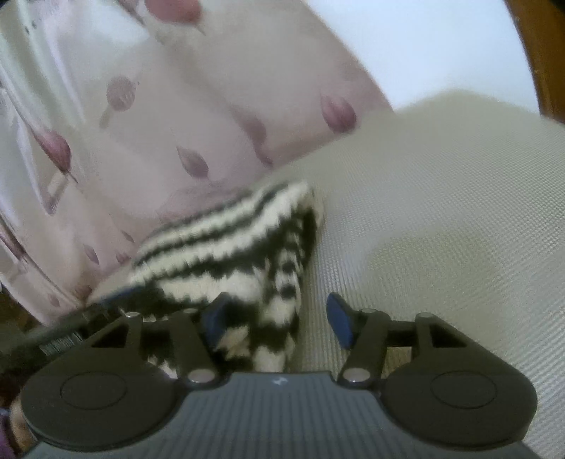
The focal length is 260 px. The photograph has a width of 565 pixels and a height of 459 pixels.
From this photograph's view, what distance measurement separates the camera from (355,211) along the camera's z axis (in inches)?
9.89

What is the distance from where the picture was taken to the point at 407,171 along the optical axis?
0.823 ft

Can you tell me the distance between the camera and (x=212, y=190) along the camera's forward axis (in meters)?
0.56

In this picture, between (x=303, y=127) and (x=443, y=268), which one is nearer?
(x=443, y=268)

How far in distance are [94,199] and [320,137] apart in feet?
1.76

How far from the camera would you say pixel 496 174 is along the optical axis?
0.550ft

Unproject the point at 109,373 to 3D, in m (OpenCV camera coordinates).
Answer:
(-0.043, 0.034, 0.050)

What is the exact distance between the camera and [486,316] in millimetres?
104

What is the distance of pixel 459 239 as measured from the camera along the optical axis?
0.15 metres

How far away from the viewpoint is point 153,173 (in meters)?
0.53

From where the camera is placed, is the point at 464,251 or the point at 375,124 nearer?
the point at 464,251

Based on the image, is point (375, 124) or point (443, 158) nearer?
point (443, 158)

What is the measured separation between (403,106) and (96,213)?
0.78m

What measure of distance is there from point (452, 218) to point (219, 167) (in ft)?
1.51

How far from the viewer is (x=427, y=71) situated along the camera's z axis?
378 mm

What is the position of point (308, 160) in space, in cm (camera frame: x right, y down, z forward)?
(4.5, -13.3, 44.6)

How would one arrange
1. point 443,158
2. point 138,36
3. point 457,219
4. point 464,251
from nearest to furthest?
point 464,251, point 457,219, point 443,158, point 138,36

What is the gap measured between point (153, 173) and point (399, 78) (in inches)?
21.46

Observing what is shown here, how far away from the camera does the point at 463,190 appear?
0.18 m

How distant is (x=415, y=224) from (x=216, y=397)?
18.8cm

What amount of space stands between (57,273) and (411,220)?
1.02 metres

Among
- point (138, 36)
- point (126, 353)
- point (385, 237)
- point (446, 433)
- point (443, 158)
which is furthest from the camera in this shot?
point (138, 36)

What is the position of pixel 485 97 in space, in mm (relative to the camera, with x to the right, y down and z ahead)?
(314, -217, 275)
